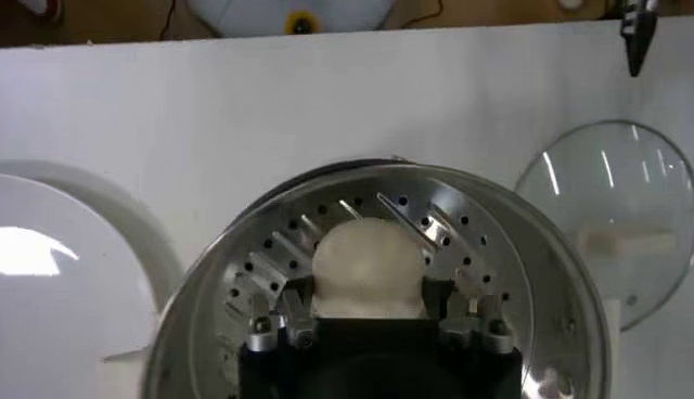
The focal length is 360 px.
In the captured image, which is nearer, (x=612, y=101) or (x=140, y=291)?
(x=140, y=291)

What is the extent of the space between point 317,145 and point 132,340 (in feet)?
0.962

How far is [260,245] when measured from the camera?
0.271m

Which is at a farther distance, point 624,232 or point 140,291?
point 624,232

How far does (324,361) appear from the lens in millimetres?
137

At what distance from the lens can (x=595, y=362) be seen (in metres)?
0.239

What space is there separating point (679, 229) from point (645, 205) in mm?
63

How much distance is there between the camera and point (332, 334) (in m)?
0.153

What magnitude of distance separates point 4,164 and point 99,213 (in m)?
0.108

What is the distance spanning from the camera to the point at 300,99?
0.392 meters

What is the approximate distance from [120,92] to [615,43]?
22.74 inches

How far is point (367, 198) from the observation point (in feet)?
0.919

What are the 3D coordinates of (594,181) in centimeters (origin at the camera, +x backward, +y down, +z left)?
(-45.1, -2.5, -31.2)

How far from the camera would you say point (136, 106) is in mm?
369

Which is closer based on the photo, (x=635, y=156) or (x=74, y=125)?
(x=74, y=125)

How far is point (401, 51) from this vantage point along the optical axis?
401mm

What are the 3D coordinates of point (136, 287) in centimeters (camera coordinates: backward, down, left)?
(-37.2, 9.2, 22.7)

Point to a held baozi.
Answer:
(368, 267)
